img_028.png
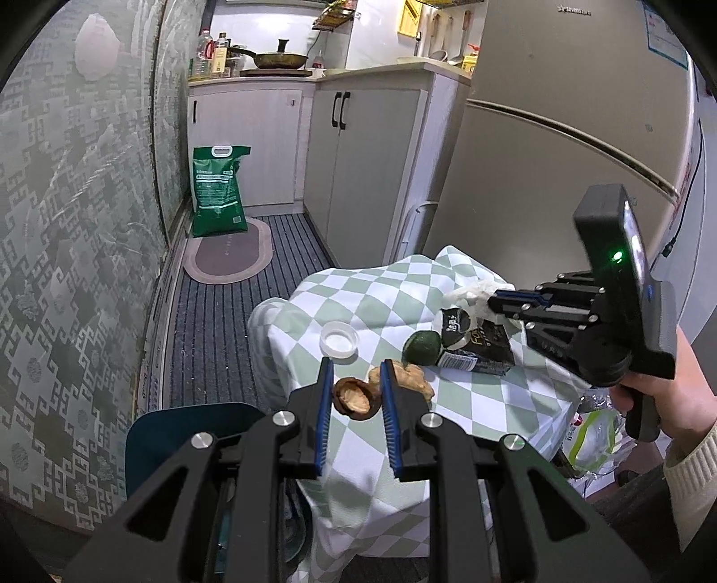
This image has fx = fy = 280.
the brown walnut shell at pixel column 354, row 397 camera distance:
11.3 centimeters
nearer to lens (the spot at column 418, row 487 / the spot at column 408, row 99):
The spot at column 418, row 487
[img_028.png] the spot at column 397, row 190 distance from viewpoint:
56.4 centimeters
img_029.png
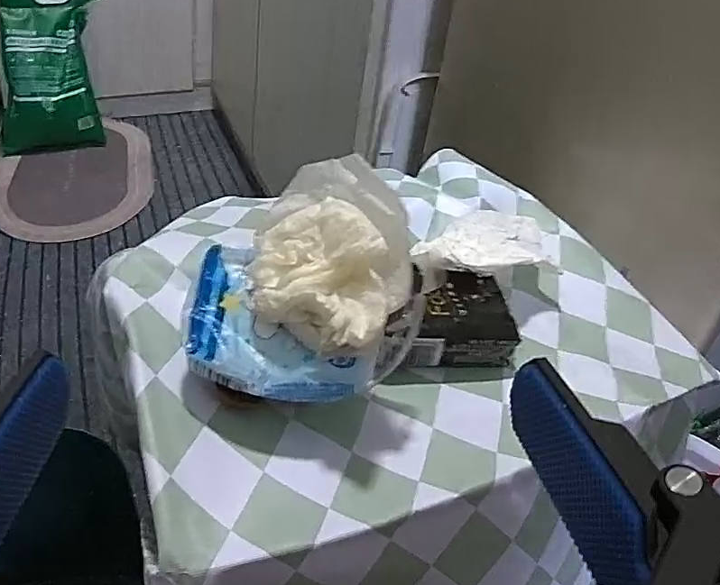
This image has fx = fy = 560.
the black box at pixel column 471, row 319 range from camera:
26.2 centimeters
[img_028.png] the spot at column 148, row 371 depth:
49.2 centimeters
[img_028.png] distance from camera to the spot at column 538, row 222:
33.2 centimeters
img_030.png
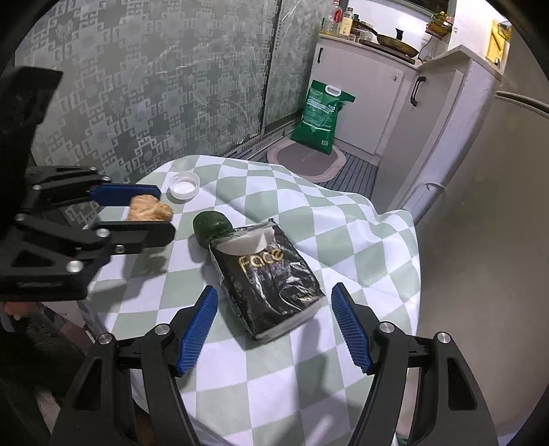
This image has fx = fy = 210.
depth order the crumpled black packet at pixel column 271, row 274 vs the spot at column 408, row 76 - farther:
The spot at column 408, row 76
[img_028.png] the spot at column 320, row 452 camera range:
6.9 centimeters
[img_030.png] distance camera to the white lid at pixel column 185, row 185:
19.6 centimeters
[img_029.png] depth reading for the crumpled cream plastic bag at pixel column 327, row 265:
21.0 centimeters
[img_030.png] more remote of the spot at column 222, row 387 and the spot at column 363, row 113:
The spot at column 363, row 113
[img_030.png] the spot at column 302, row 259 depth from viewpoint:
14.0 centimeters
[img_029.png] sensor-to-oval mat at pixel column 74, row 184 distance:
108.2 centimeters
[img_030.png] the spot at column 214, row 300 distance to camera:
10.9 centimeters
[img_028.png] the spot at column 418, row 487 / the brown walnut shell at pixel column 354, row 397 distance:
8.3 centimeters
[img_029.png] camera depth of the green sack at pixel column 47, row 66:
106.8 centimeters
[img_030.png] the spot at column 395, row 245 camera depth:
16.7 centimeters
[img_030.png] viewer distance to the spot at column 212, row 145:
71.7 centimeters
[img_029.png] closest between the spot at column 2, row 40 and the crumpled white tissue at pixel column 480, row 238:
The crumpled white tissue at pixel column 480, row 238
